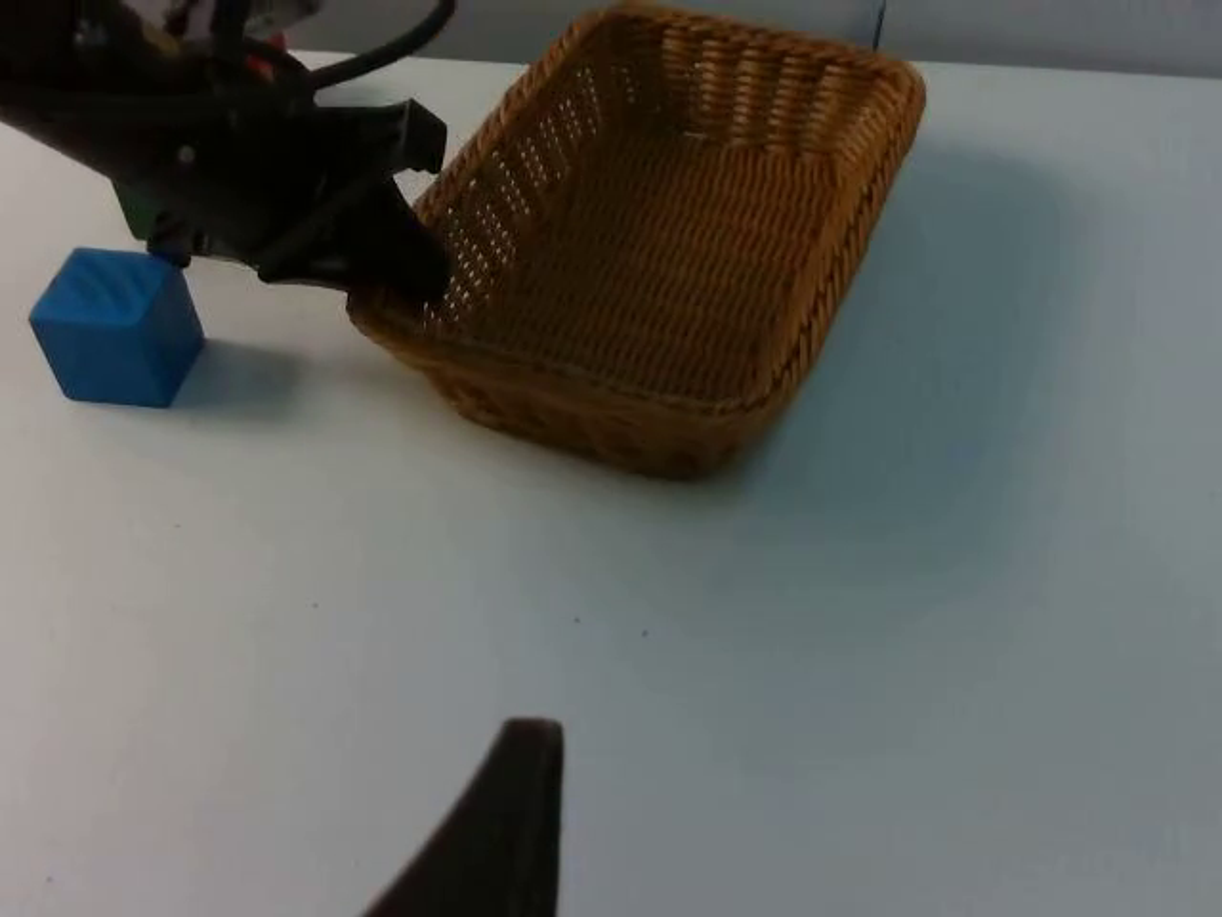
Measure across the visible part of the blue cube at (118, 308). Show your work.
Physical size ≈ 6.7 cm
Edge pixels: (110, 401), (124, 253)
Size in the image = sqrt((124 - 110)^2 + (401 - 253)^2) = 149 px
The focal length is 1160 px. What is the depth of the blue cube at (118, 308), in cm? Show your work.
Depth = focal length * physical size / size in the image = 1160 * 6.7 / 149 = 52.2 cm
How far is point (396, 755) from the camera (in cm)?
42.3
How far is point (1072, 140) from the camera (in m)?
0.678
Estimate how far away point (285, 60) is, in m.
0.447
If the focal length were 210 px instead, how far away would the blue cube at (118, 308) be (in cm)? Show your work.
Depth = focal length * physical size / size in the image = 210 * 6.7 / 149 = 9.4 cm
